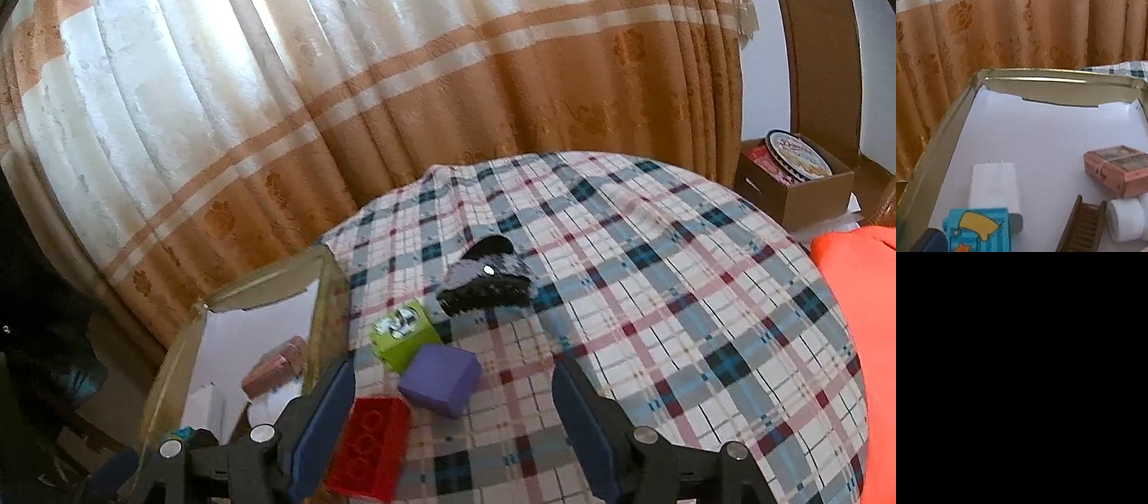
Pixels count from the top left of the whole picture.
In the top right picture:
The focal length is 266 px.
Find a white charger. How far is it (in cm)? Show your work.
Pixel: (994, 185)
Edges: (968, 201), (1019, 196)
Span in pixels = √((1019 - 968)² + (201 - 196)²) = 51 px
Physical span ≈ 3.6 cm
Distance = focal length × physical span / span in pixels = 266 × 3.6 / 51 = 18.8 cm
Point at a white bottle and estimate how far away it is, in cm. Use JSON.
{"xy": [1147, 212], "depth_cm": 16.2}
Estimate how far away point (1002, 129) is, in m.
0.27
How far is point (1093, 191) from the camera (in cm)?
21.6
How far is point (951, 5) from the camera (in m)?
0.53
